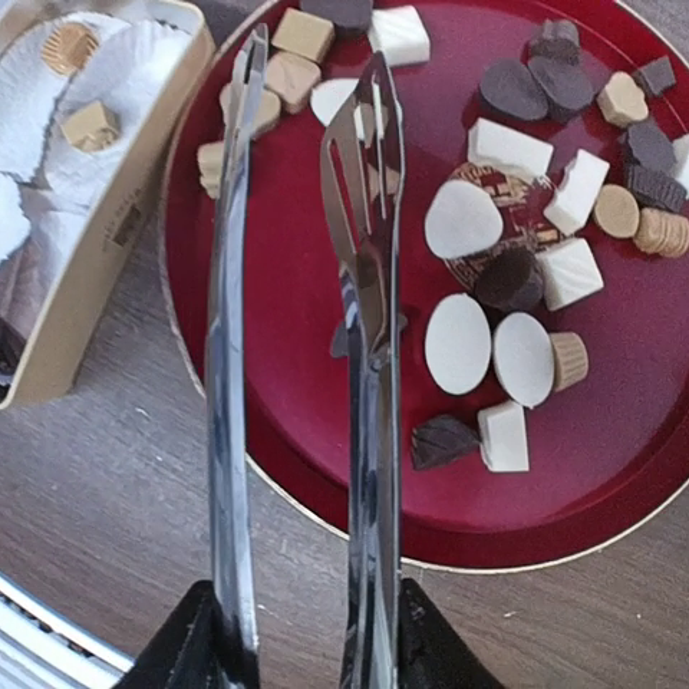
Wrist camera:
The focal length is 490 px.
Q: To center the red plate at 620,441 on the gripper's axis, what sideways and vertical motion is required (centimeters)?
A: You'd move 16 centimeters to the right and 4 centimeters down.
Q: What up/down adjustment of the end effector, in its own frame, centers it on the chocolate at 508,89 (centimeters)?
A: For the arm to point straight at the chocolate at 508,89, its up/down shift in the gripper's frame is 12 centimeters up.
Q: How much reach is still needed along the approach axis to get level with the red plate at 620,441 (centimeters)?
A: Something like 10 centimeters.
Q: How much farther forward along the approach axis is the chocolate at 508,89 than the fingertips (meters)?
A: I'd say 0.15 meters.
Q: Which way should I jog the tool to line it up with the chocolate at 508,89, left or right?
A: Going by the photo, right.
